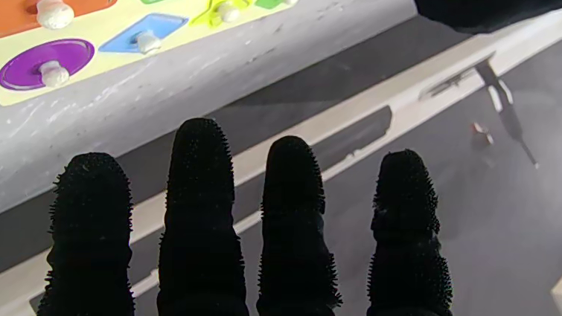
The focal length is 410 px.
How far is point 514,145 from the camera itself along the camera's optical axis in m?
0.815

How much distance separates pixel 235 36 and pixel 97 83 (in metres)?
0.120

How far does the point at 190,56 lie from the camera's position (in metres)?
0.334

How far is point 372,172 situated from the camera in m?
0.677

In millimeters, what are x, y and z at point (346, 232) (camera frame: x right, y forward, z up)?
(105, 644, -117)

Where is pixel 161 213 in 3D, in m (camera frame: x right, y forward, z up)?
(-0.153, 0.537, -0.071)

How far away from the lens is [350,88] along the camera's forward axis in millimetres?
680

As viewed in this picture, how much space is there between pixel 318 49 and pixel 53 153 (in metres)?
0.368

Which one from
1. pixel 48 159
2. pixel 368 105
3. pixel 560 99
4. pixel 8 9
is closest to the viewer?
pixel 8 9

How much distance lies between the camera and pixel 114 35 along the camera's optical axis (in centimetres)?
22.7

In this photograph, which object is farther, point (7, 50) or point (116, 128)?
point (116, 128)

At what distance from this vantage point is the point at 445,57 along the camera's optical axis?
77.6cm

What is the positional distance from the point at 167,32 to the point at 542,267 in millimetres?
854

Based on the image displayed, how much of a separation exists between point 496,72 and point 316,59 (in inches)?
17.18

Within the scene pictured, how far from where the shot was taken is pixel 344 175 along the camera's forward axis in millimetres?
656

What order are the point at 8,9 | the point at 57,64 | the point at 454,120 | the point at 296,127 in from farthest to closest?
the point at 454,120 → the point at 296,127 → the point at 57,64 → the point at 8,9

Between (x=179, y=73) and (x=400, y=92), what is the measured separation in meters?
0.474

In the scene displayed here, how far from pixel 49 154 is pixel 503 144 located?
78.7cm

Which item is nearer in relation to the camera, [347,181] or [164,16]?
[164,16]

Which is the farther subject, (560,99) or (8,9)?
(560,99)

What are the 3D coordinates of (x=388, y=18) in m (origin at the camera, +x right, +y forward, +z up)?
(0.178, 0.651, 0.229)

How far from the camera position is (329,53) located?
2.120 ft

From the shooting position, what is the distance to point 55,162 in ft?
1.346
